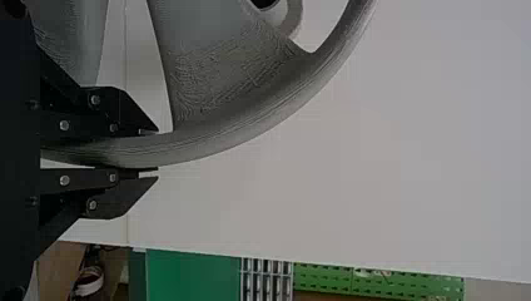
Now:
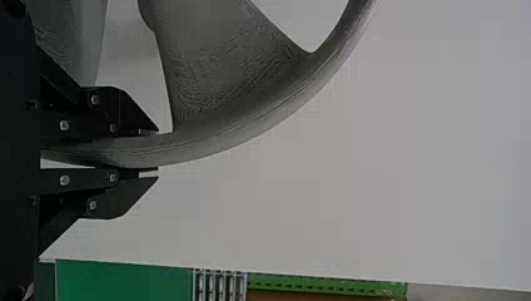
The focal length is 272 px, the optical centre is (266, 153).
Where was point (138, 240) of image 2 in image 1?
[221, 233]
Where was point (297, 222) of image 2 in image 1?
[373, 216]
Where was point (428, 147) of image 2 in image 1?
[511, 139]
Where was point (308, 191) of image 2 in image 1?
[384, 185]
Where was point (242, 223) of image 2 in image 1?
[319, 218]
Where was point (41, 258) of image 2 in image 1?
[135, 249]
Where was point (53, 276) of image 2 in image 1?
[144, 265]
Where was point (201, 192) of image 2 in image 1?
[279, 188]
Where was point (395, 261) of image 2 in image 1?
[476, 257]
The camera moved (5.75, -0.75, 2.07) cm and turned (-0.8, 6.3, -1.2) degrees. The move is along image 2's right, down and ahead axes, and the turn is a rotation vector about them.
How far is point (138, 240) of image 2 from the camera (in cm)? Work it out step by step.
In image 1: (221, 233)
Lens distortion: small
With the camera's turn undone = (221, 233) rotated by (0.8, -6.3, 1.2) degrees = (188, 230)
Disparity in x = 188 - 138 = 50 px
Pixels from centre = 188 - 266 = -78 px
Depth = (focal length * move right - pixels from centre * move ahead) / disparity = (272 * 5.75 - (-78) * 2.07) / 50 = (1564 - (-161.46)) / 50 = 1725.46 / 50 = 34.5 cm
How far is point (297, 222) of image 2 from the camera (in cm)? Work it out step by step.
In image 1: (373, 216)
Lens distortion: small
With the camera's turn undone = (373, 216) rotated by (0.8, -6.3, 1.2) degrees = (338, 212)
Disparity in x = 338 - 297 = 41 px
Pixels from centre = 338 - 266 = 72 px
Depth = (focal length * move right - pixels from centre * move ahead) / disparity = (272 * 5.75 - 72 * 2.07) / 41 = (1564 - 149.04) / 41 = 1414.96 / 41 = 34.5 cm
